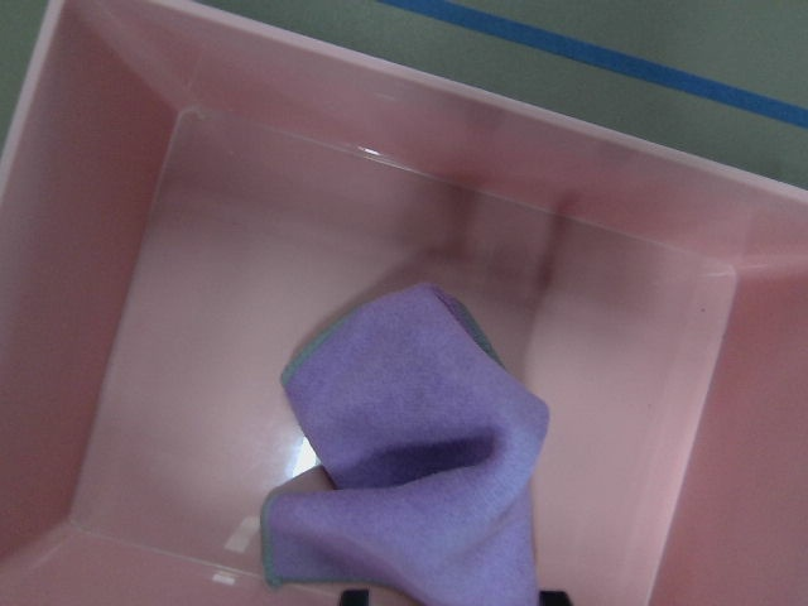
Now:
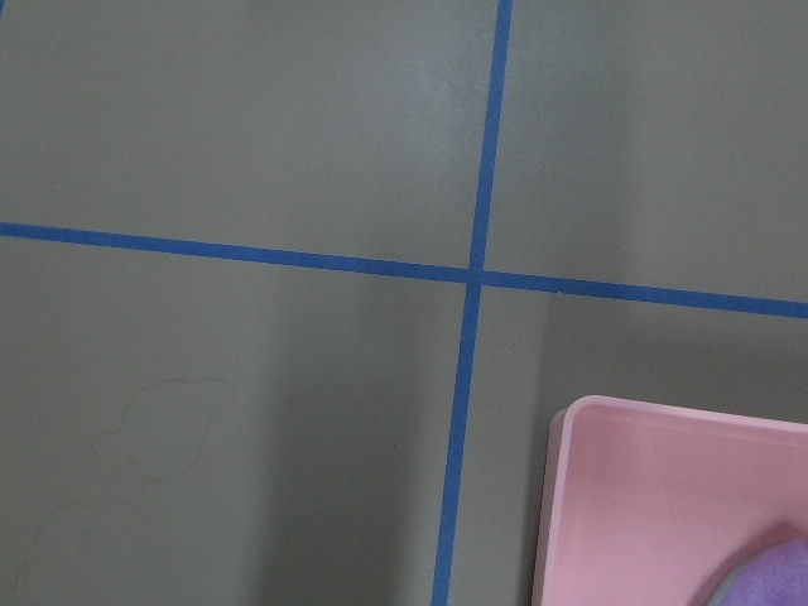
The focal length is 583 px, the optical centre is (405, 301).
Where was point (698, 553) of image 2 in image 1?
[326, 296]
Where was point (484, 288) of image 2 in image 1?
out of view
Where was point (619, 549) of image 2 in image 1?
[233, 280]
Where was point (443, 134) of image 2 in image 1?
out of view
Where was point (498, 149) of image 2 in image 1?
out of view
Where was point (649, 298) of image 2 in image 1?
out of view
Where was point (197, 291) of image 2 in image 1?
out of view
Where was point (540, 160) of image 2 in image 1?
out of view
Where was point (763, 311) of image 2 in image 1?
[463, 22]
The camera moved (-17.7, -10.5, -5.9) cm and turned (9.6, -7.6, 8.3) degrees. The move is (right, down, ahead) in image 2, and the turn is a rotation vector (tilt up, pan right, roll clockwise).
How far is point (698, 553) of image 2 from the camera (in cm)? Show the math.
Same point in image 1: (326, 296)
Lens distortion: small
Corrected for the turn = (326, 296) rotated by (-9.6, 7.6, -8.3) degrees = (410, 400)
Disparity in x = 410 - 698 = -288 px
Pixels from centre = 410 - 405 = 5 px
Depth = (focal length * move right - pixels from centre * move ahead) / disparity = (583 * (-17.7) - 5 * (-5.9)) / (-288) = (-10319.1 - (-29.5)) / (-288) = -10289.6 / (-288) = 35.7 cm
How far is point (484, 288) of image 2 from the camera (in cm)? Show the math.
Same point in image 1: out of view, so can't triangulate
Depth by eye ≈ 39.6 cm
